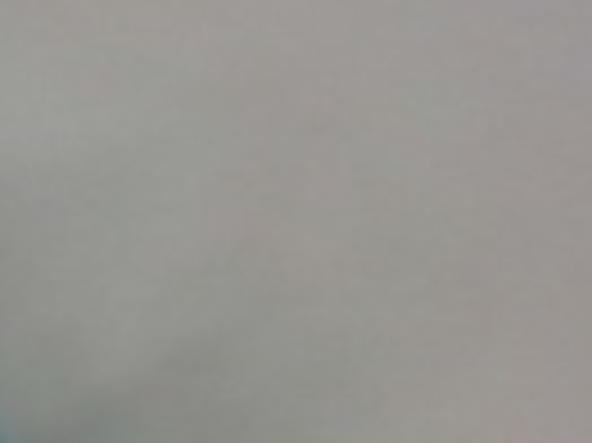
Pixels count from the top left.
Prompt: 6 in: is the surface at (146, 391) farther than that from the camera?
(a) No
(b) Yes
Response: (b) Yes

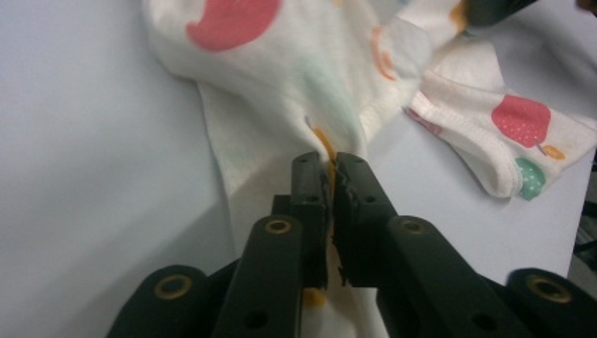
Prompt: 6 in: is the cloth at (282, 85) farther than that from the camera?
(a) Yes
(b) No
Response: (b) No

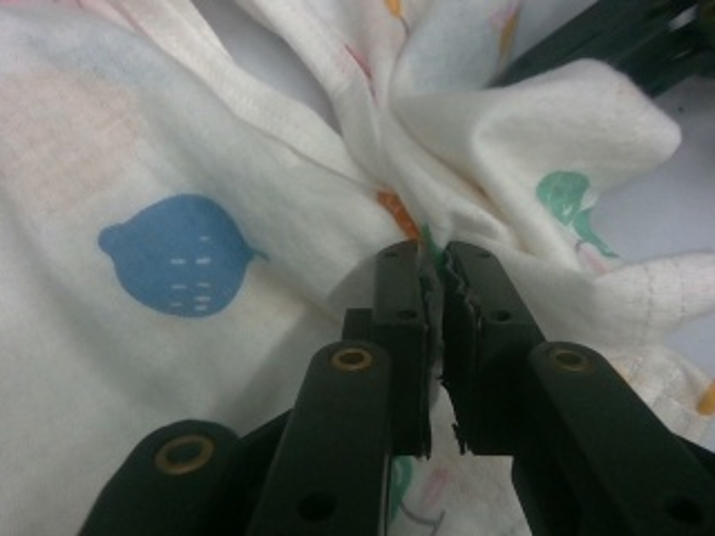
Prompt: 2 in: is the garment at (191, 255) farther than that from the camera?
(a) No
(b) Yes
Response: (b) Yes

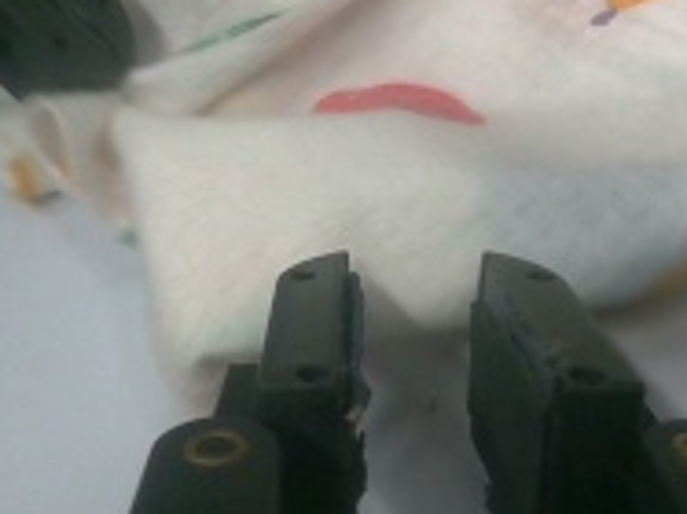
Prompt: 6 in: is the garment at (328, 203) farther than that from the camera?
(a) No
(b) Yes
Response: (a) No

